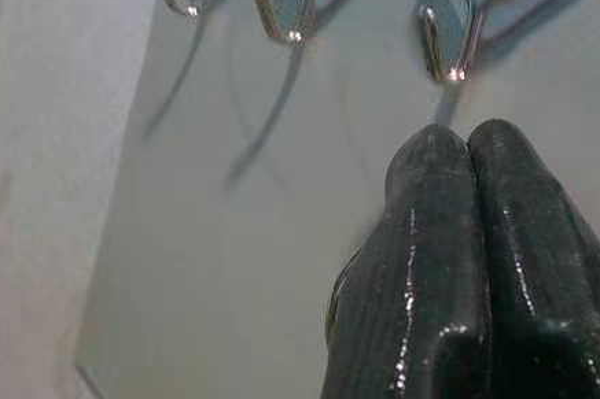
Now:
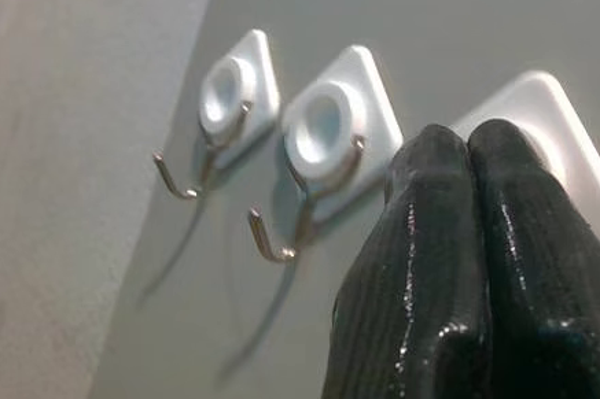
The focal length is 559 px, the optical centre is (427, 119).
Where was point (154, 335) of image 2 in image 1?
[163, 157]
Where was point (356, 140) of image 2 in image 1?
out of view
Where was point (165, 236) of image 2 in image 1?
[166, 67]
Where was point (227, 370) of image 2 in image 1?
[238, 164]
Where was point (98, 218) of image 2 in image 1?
[95, 72]
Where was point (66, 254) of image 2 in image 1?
[67, 113]
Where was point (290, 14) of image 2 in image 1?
out of view
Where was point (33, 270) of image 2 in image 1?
[35, 136]
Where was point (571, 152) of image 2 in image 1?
out of view
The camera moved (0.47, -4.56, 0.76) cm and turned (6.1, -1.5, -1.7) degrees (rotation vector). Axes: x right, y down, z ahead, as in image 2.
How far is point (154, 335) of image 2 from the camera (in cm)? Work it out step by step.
Match in image 1: (163, 157)
Lens distortion: small
Corrected for the turn = (163, 157) rotated by (-6.1, 1.5, 1.7) degrees = (176, 209)
Disparity in y = 209 - 335 = -126 px
Pixels from centre = 209 - 119 = 90 px
Depth = (focal length * move down - pixels from centre * move ahead) / disparity = (559 * (-4.56) - 90 * 0.76) / (-126) = (-2549.04 - 68.4) / (-126) = -2617.44 / (-126) = 20.8 cm
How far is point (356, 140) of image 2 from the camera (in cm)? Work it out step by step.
Match in image 1: out of view, so can't triangulate
Depth by eye ~ 15.3 cm
